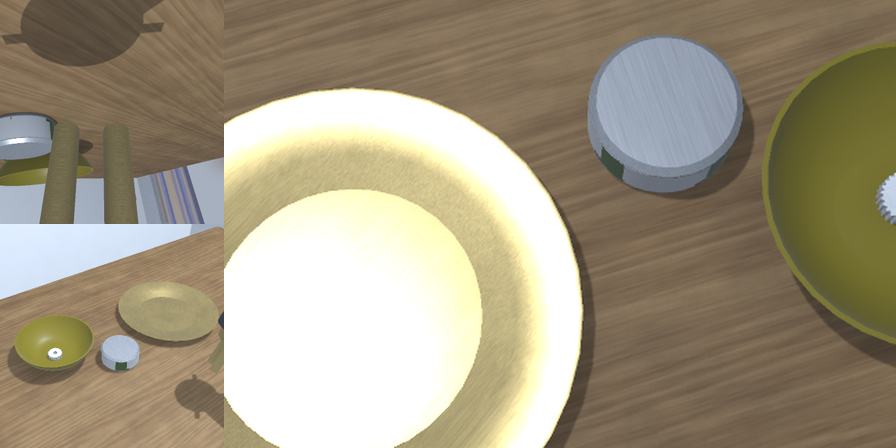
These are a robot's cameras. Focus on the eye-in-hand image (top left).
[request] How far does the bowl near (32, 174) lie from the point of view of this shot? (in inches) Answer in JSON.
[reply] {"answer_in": 18.7}
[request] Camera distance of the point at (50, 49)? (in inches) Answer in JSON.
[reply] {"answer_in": 6.9}
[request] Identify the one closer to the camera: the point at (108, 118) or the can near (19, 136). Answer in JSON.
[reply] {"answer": "can near (19, 136)"}
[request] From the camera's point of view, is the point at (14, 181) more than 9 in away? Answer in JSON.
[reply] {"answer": true}
